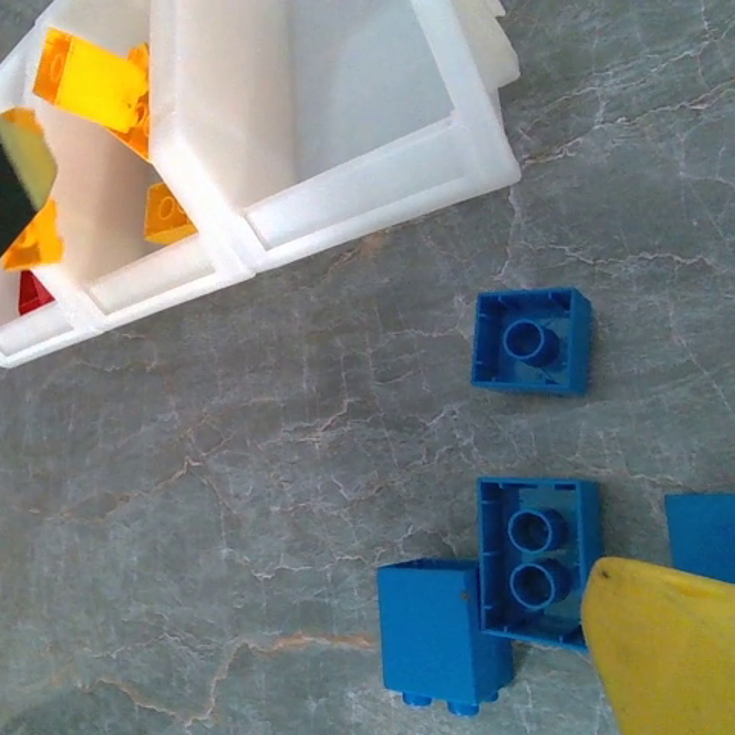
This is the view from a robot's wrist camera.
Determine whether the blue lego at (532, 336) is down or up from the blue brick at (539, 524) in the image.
up

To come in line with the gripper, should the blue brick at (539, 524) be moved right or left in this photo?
left

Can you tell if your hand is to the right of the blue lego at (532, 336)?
no

